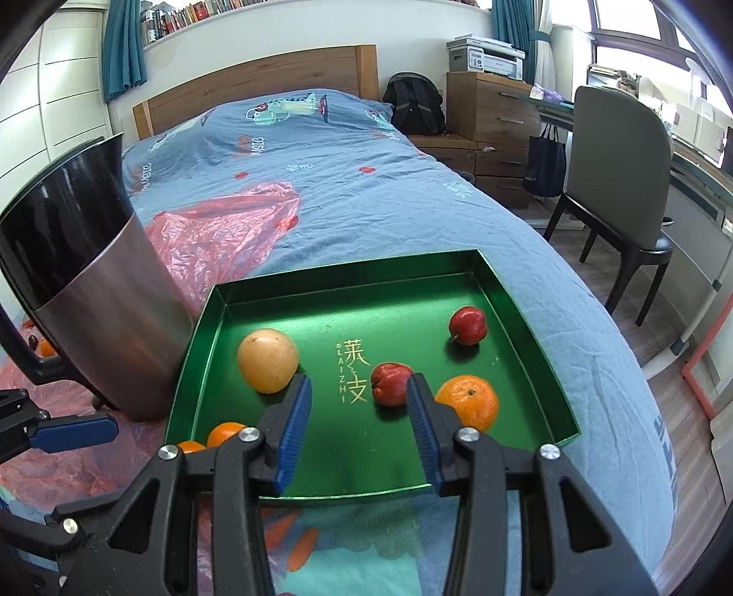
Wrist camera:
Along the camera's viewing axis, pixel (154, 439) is 18 cm out.
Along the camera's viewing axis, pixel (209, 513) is 14 cm out.
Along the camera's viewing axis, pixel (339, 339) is 25 cm out.
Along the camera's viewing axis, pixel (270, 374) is 20 cm out.
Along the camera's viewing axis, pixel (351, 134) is 98 cm out.
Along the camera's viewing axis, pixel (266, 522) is 14 cm out.
